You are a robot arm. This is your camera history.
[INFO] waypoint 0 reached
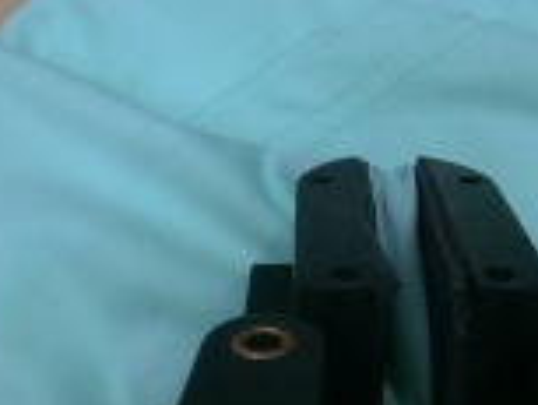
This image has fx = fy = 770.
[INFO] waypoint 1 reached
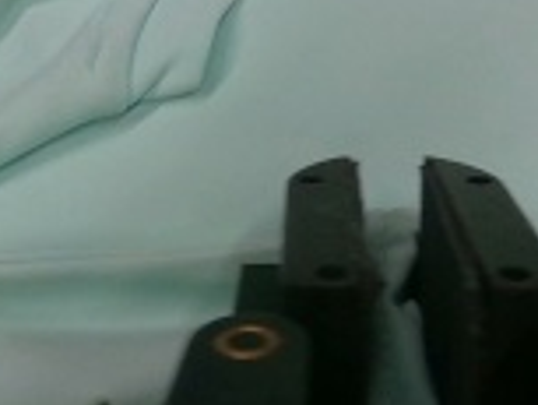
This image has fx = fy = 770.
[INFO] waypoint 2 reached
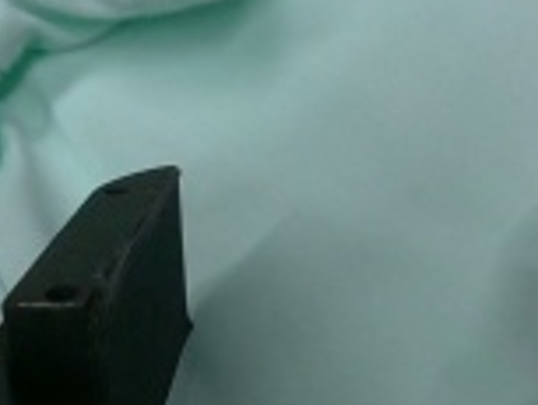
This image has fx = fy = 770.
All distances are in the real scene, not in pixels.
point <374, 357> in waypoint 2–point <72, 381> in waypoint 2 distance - 3.9 cm.
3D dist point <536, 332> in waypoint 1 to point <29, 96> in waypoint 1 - 7.4 cm.
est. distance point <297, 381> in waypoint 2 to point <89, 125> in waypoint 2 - 4.7 cm.
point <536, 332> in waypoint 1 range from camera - 7.6 cm.
